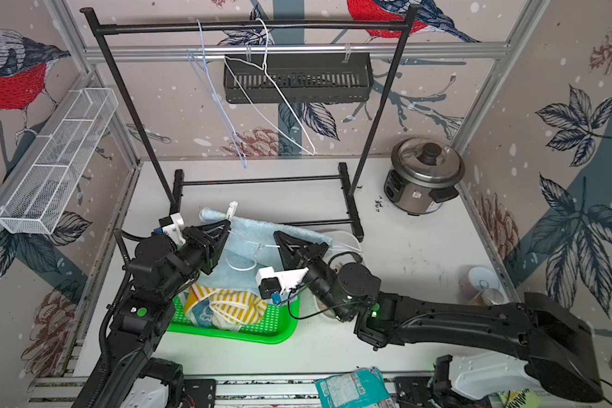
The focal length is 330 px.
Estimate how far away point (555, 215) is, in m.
0.790
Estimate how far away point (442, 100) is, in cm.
109.4
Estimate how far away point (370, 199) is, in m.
1.112
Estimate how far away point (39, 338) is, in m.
0.793
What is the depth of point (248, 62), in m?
0.779
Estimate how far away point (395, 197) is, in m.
1.031
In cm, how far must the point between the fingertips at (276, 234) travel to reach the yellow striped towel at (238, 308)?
26.0
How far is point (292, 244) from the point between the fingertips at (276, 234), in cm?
3.8
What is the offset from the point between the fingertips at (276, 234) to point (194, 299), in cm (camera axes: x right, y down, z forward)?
-19.9, 17.7, 12.7
